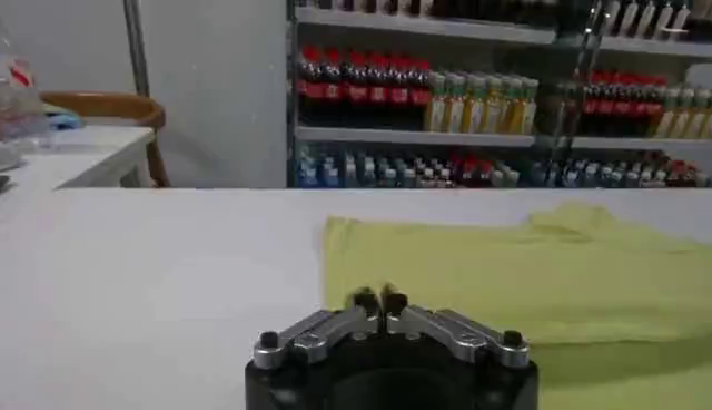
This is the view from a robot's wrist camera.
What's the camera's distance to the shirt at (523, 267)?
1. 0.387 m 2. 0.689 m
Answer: 1
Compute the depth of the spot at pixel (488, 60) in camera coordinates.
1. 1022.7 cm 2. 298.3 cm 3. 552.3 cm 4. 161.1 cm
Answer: 4
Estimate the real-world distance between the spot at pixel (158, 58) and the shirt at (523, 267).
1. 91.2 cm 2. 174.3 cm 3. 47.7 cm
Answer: 2
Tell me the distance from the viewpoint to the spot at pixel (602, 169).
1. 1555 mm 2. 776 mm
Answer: 1
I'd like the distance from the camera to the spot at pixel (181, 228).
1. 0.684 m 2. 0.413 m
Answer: 2
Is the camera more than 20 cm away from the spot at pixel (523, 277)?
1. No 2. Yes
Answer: 2
